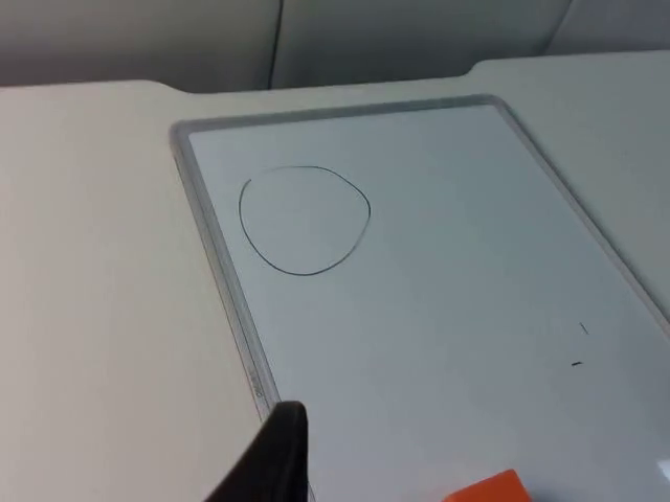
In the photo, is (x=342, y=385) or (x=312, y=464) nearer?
(x=312, y=464)

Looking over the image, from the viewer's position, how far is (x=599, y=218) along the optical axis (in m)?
0.682

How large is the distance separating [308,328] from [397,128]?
0.943 ft

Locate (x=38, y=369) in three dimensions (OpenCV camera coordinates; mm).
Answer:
(-210, 75, 453)

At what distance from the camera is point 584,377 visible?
0.539 metres

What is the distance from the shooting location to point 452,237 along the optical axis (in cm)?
60.9

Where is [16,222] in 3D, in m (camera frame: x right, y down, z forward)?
(-0.263, -0.033, 0.529)

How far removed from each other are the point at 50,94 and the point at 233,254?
0.869ft

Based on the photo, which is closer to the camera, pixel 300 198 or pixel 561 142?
pixel 300 198

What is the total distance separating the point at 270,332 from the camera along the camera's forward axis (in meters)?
0.505

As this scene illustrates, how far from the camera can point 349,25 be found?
761mm

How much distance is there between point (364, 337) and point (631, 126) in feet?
1.652

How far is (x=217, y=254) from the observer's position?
54.3cm

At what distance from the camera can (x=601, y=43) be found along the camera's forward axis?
0.940 metres

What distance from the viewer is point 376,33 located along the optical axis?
785mm

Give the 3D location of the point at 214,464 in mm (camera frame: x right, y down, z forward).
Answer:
(-84, 136, 435)

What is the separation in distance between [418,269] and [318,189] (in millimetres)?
125

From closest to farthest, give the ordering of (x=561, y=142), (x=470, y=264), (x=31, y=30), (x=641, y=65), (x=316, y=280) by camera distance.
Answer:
1. (x=316, y=280)
2. (x=470, y=264)
3. (x=31, y=30)
4. (x=561, y=142)
5. (x=641, y=65)

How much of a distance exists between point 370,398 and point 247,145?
288 mm

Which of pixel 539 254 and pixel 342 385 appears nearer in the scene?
pixel 342 385

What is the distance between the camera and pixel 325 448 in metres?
0.454

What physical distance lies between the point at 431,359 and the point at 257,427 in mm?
151

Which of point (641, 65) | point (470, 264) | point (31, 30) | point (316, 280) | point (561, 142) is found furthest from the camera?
point (641, 65)
